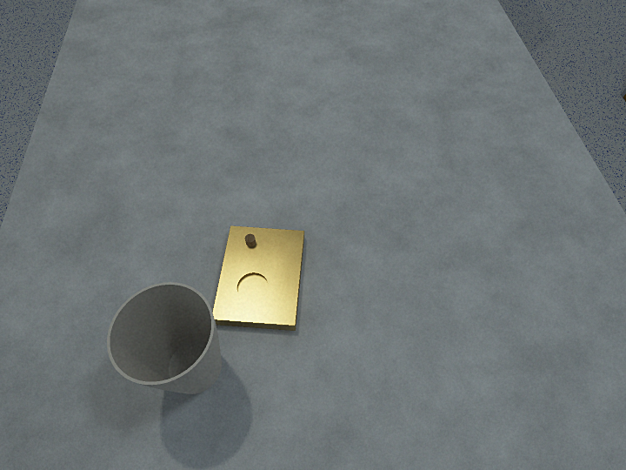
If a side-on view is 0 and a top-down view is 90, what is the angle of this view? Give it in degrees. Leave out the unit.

59

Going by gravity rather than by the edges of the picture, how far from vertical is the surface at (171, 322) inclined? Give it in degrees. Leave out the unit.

8

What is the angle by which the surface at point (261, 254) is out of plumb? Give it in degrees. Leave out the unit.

90

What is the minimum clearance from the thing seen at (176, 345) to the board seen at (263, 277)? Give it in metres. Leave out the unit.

0.017

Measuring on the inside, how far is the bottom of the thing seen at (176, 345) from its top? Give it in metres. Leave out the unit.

0.107

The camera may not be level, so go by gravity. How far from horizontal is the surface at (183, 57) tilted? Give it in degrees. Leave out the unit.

0

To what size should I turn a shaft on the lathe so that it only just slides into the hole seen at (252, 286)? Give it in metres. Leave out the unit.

0.033

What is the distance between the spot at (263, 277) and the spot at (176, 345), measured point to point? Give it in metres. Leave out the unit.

0.111

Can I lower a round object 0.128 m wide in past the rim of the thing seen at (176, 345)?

No.

